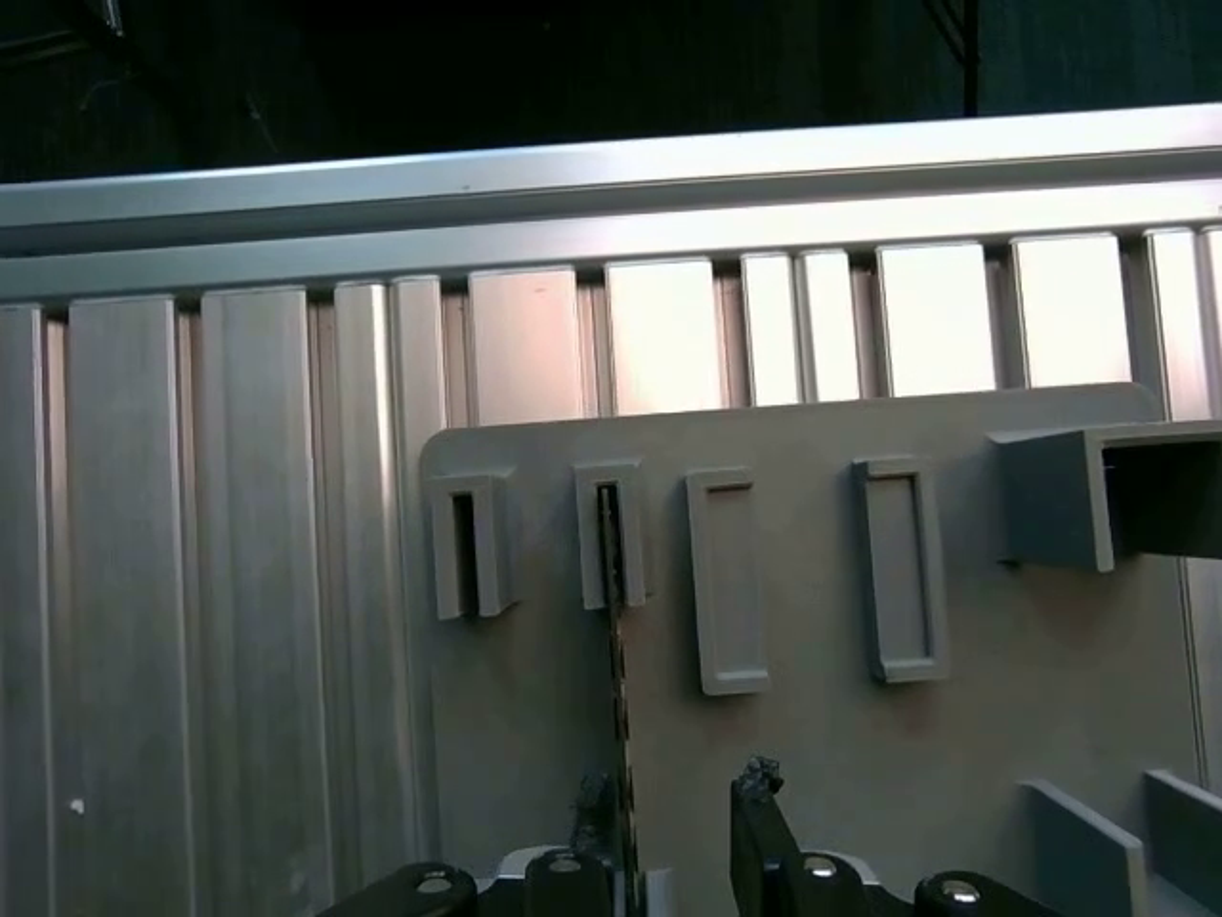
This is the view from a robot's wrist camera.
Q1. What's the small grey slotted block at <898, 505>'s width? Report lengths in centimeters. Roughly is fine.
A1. It's about 2 centimeters across.

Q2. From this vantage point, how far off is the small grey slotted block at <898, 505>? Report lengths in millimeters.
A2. Approximately 201 millimeters.

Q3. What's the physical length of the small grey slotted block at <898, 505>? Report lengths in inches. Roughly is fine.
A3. Around 2 inches, longest side.

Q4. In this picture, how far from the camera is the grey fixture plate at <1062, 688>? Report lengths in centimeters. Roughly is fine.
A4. About 21 centimeters.

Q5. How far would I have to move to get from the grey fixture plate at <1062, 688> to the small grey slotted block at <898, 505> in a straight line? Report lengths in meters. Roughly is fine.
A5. Straight line: 0.07 meters.

